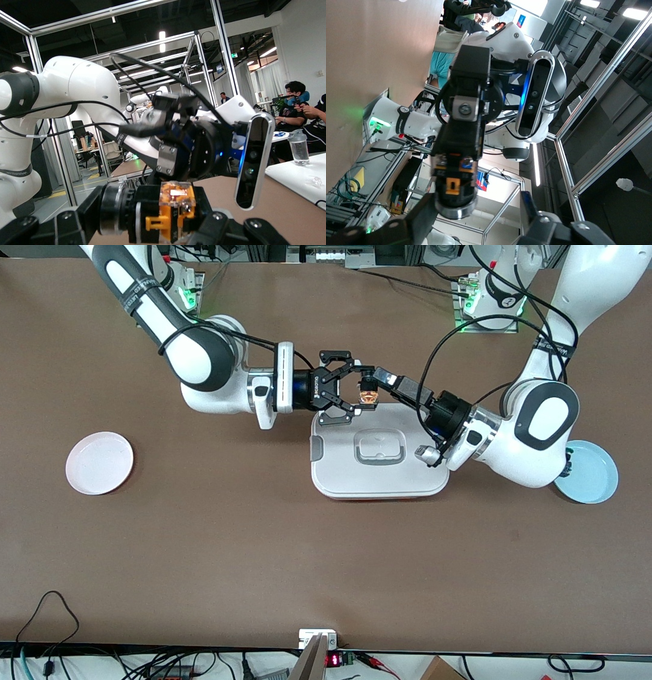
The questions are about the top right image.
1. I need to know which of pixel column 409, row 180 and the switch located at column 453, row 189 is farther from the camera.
pixel column 409, row 180
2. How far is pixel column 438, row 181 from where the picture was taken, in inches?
approximately 5.3 in
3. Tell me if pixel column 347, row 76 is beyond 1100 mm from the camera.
no
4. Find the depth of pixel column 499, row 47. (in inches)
approximately 15.2 in
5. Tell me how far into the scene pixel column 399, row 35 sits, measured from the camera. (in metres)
approximately 0.840 m
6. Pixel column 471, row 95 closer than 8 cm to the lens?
no
